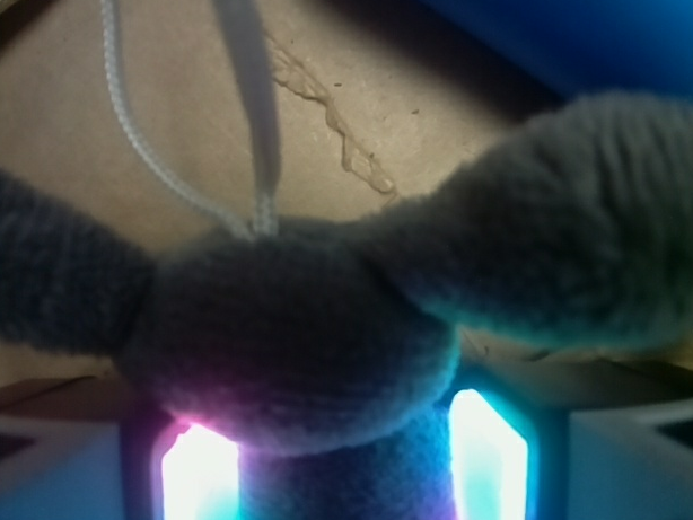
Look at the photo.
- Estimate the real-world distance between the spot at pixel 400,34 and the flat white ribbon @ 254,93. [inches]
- about 1.1 inches
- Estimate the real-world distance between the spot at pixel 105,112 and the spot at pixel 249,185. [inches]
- about 1.1 inches
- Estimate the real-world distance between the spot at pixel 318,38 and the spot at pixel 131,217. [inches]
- about 1.7 inches
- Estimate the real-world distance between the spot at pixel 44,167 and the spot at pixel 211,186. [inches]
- about 1.1 inches
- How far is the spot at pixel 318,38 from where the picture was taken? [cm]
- about 6.2 centimetres
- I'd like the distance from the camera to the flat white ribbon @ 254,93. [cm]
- about 6.2 centimetres
